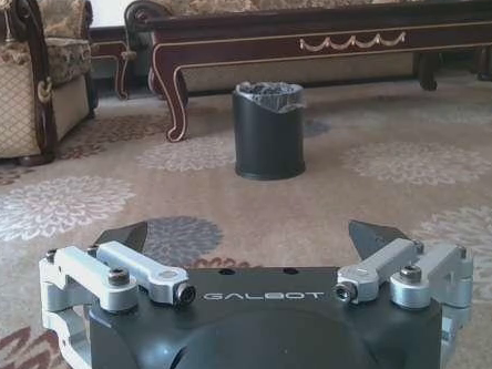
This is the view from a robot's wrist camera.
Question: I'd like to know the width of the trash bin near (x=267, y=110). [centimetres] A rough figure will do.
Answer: 21

